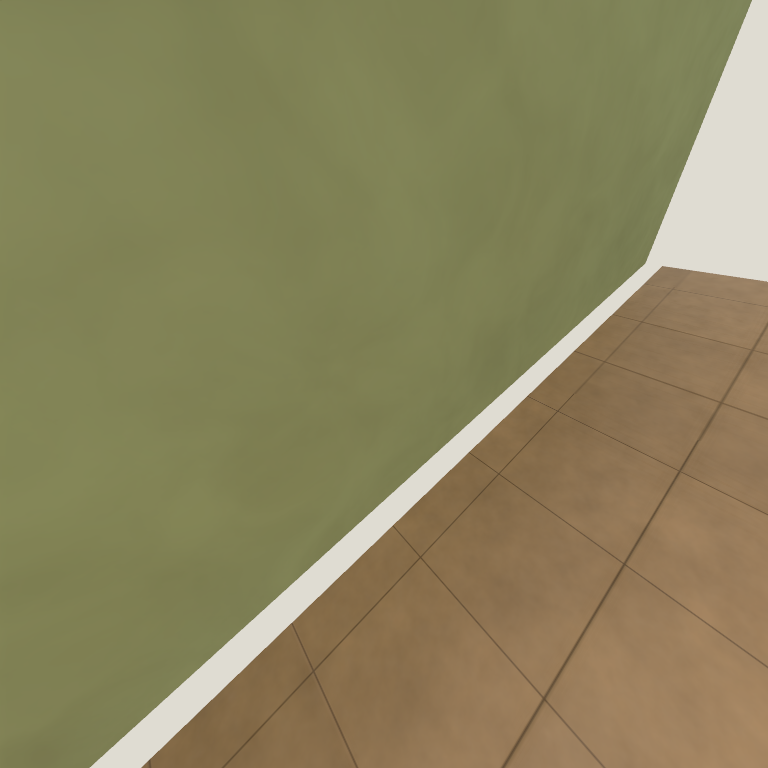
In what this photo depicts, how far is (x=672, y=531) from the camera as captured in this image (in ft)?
3.193

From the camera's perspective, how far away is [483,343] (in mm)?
1180

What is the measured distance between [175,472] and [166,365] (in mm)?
239

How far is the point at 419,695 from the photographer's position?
812mm

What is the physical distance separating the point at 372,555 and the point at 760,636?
3.501 feet

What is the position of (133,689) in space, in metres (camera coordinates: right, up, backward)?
(-0.674, -0.822, -0.803)

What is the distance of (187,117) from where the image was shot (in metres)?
0.402

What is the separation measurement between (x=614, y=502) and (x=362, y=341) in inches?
42.11

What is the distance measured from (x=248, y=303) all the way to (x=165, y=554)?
1.986 ft

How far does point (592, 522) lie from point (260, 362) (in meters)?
1.185

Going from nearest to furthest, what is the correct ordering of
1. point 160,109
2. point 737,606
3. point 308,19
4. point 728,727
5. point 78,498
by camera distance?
point 160,109 < point 308,19 < point 78,498 < point 728,727 < point 737,606

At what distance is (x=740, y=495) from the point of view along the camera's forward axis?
3.316ft

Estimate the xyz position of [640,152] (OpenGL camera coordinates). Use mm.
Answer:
(1132, 1022, -1318)

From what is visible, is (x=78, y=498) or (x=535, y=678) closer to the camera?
(x=78, y=498)

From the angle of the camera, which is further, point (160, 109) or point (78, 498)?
point (78, 498)

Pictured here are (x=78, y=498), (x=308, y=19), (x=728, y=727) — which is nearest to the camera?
(x=308, y=19)

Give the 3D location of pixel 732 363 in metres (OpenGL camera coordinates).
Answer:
(1.636, 0.096, -1.401)

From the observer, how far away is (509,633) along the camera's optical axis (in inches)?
34.20

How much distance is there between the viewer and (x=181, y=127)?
1.321ft

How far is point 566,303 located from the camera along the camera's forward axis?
1545 millimetres

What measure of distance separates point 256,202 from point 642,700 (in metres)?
1.394

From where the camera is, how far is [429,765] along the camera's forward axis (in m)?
0.724

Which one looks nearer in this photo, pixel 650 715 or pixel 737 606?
pixel 650 715
